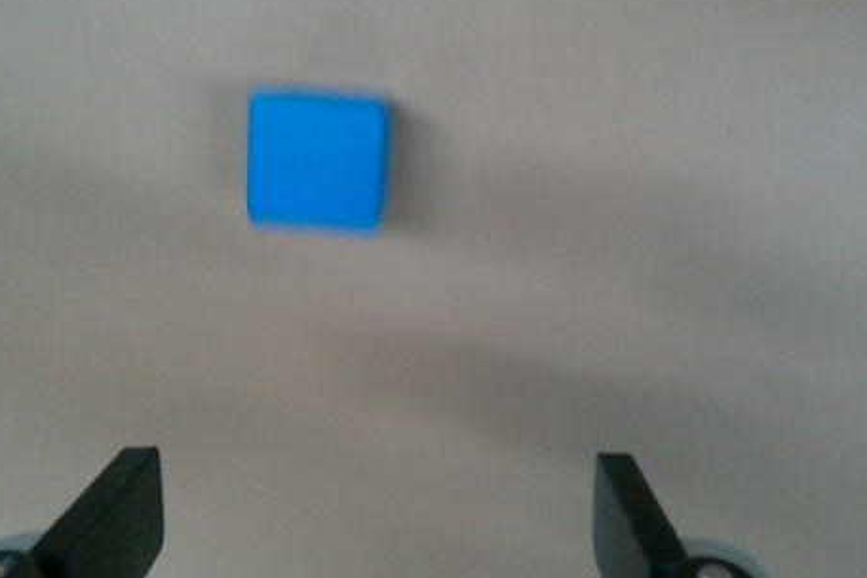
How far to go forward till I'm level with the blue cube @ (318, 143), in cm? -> About 11.2 centimeters, forward only.
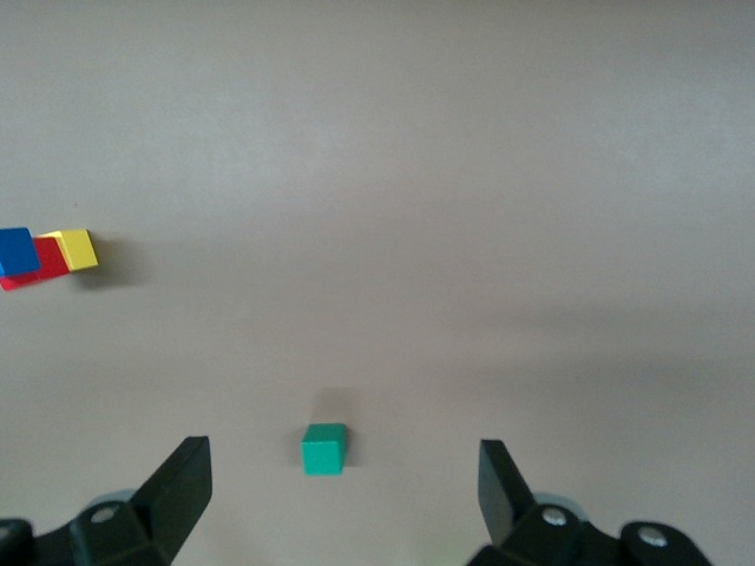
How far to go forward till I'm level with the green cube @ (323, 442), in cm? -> About 40.3 centimeters, forward only.
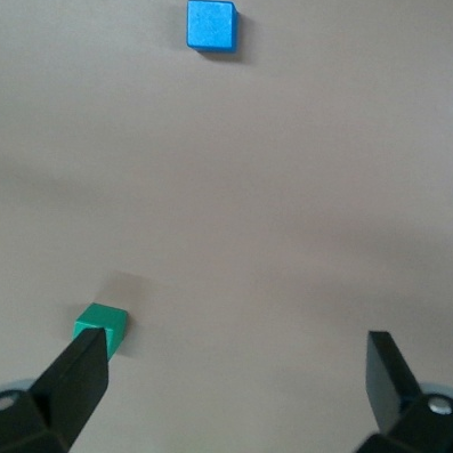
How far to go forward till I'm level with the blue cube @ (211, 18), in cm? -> About 32.8 centimeters, forward only.
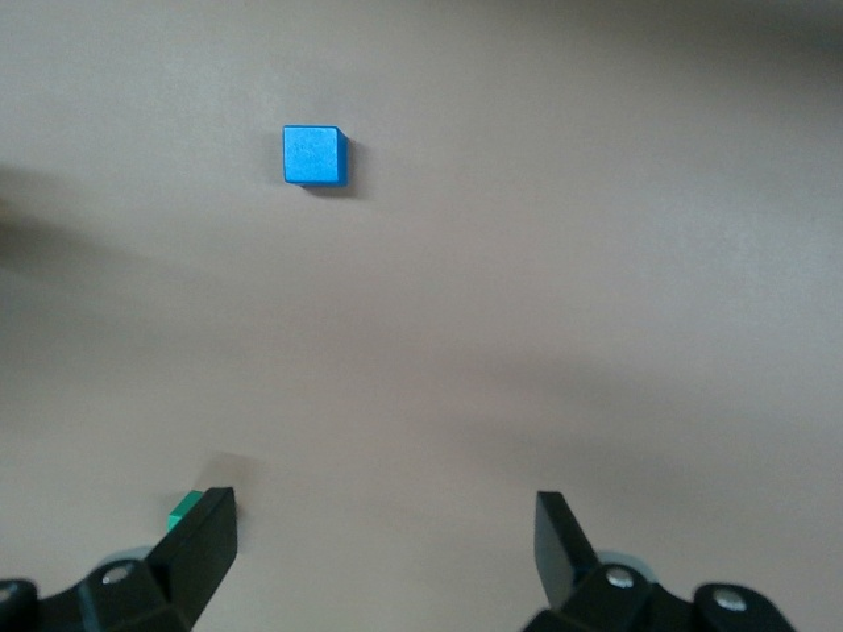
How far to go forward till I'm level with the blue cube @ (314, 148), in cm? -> About 30.5 centimeters, forward only.
